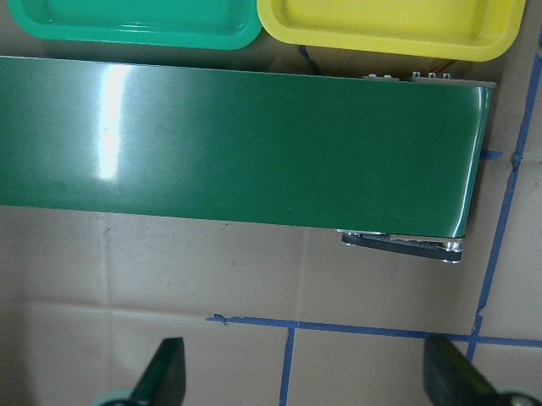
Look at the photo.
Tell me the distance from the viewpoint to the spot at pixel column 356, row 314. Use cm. 50.6 cm
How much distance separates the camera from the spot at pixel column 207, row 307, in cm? 51.1 cm
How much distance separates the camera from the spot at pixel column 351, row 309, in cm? 50.5 cm
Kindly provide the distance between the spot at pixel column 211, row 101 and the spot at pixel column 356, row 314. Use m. 0.323 m
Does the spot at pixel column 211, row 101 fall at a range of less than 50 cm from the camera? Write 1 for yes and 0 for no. 1
